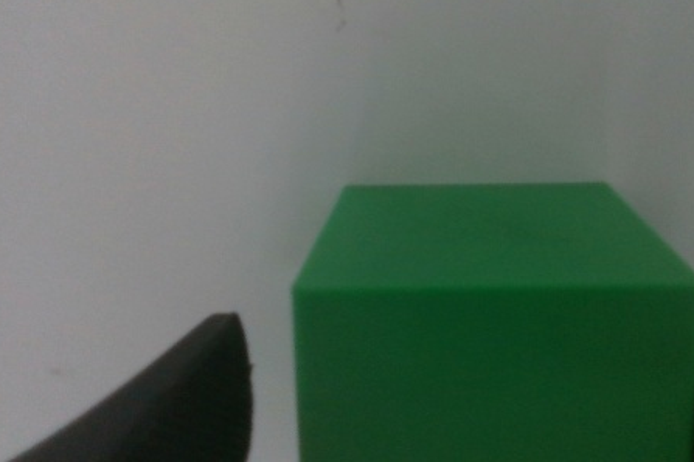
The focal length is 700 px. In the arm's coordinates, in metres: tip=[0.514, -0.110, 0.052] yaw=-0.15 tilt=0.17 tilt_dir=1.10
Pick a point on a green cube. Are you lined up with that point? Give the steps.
Green cube: at (496, 315)
Spot straight below the gripper: (462, 365)
Gap right in the image ~ 0.004 m
Gap up in the image ~ 0.017 m
Image right, in the arm's axes = (cos(yaw), sin(yaw)) = (cos(-0.15), sin(-0.15)) = (0.989, -0.149)
Image up, in the arm's axes = (-sin(yaw), cos(yaw)) = (0.149, 0.989)
Move = gap right * image right + gap up * image up = 0.004 * (0.989, -0.149) + 0.017 * (0.149, 0.989) = (0.006, 0.016) m
New position = tip + move = (0.514, -0.110) + (0.006, 0.016) = (0.520, -0.094) m
Distance to move = sqrt(0.006**2 + 0.016**2) = 0.017 m
Lined up (within 0.02 m)? 0.017 < 0.02, so yes
